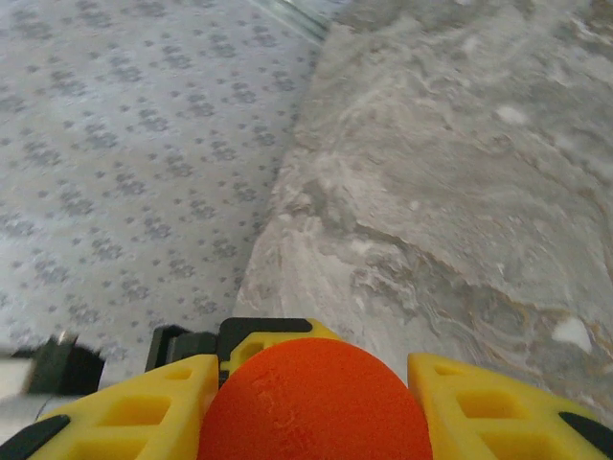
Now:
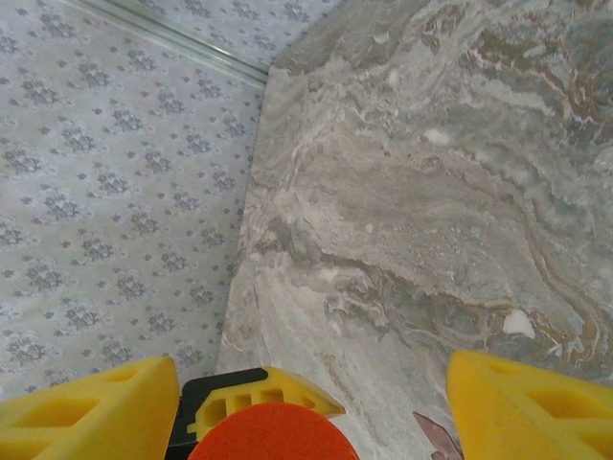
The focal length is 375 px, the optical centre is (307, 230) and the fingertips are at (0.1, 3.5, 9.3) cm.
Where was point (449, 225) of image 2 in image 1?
[508, 214]
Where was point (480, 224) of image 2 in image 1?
[546, 218]
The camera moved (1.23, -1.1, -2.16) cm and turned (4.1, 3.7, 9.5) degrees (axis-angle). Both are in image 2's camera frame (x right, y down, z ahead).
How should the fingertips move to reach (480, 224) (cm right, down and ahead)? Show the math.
Match in image 1: (546, 218)
Lens distortion: small
With the camera's turn undone = (546, 218) rotated by (-4.1, -3.7, -9.5) degrees = (510, 209)
Disparity in x = 510 − 480 = 30 px
Pixels from centre = 510 − 307 = 203 px
Depth = (focal length × move right − pixels from centre × move ahead) / disparity = (375 × 1.23 − 203 × (-2.16)) / 30 = (461.25 − (-438.48)) / 30 = 899.73 / 30 = 30.0 cm
Right of the camera = (x − centre x) × depth / focal length = (480 − 307) × 30.0 / 375 = 13.8 cm
Down from the camera = (y − centre y) × depth / focal length = (224 − 230) × 30.0 / 375 = -0.5 cm
From the fingertips = (right, down, depth) − fingertips = (13.8, -0.5, 30.0) − (0.1, 3.5, 9.3) = (13.7, -4.0, 20.7) cm
Between the fingers? no
